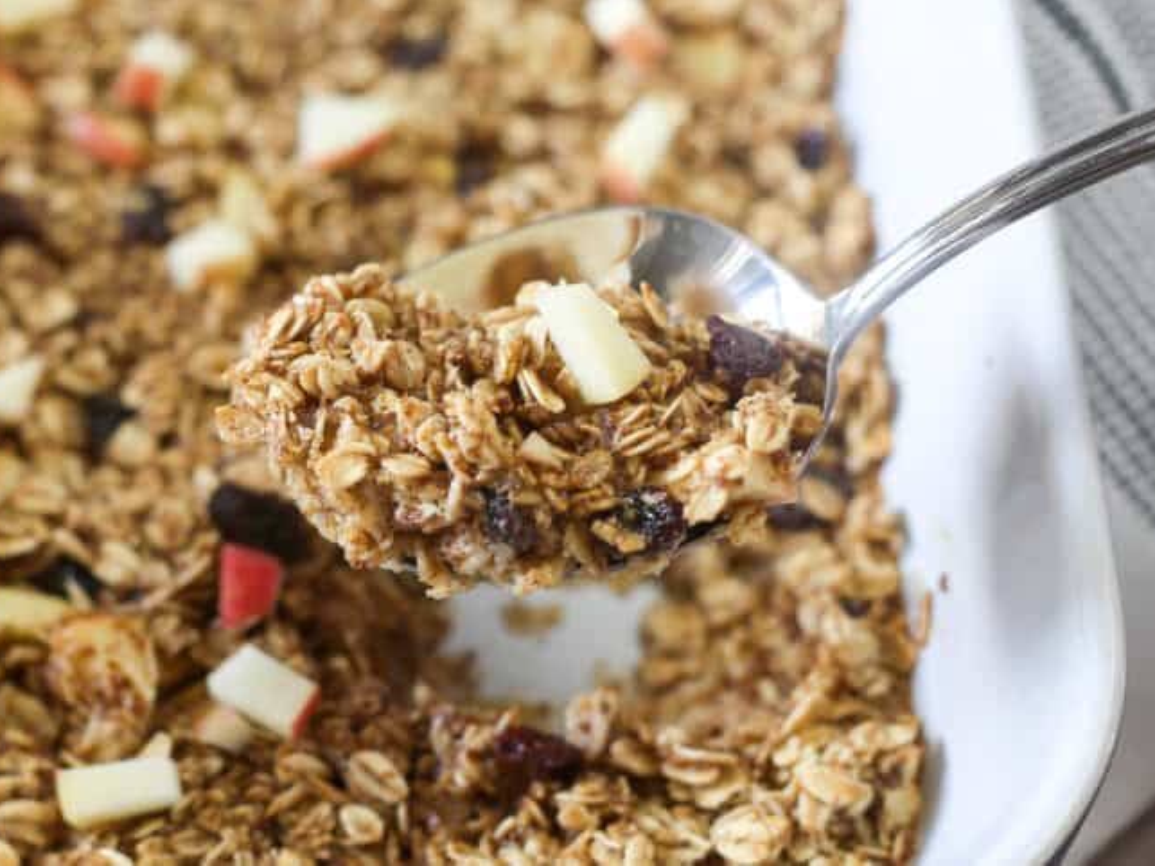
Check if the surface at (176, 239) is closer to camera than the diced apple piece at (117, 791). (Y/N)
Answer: N
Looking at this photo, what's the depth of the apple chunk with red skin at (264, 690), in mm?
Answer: 385
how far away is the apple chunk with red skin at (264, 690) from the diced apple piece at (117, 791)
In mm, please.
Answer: 28
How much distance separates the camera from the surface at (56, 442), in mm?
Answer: 421
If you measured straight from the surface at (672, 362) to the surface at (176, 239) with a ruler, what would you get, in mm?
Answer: 119
